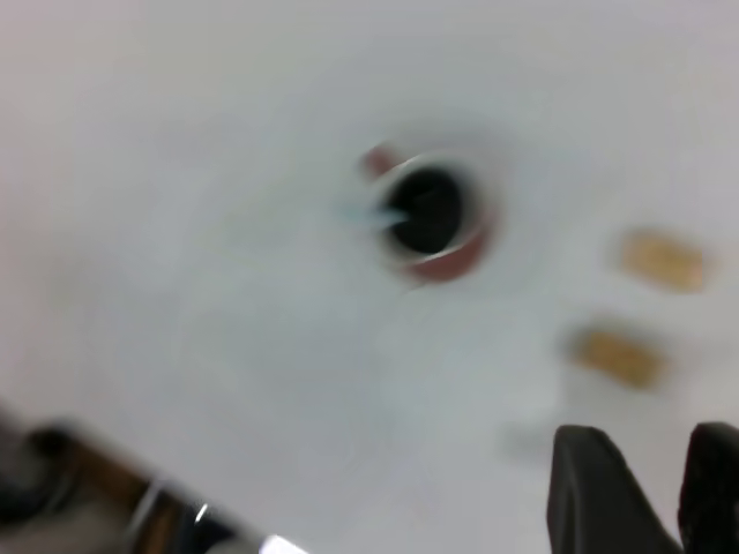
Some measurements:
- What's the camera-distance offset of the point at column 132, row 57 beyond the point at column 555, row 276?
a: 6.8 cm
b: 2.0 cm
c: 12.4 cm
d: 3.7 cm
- c: 12.4 cm
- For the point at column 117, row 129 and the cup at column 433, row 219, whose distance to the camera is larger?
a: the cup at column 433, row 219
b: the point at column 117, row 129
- b: the point at column 117, row 129
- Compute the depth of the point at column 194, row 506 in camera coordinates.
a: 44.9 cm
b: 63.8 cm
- b: 63.8 cm
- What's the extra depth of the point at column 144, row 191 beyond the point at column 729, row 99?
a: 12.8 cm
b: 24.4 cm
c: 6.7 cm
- a: 12.8 cm
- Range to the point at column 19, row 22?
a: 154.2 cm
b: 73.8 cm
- b: 73.8 cm
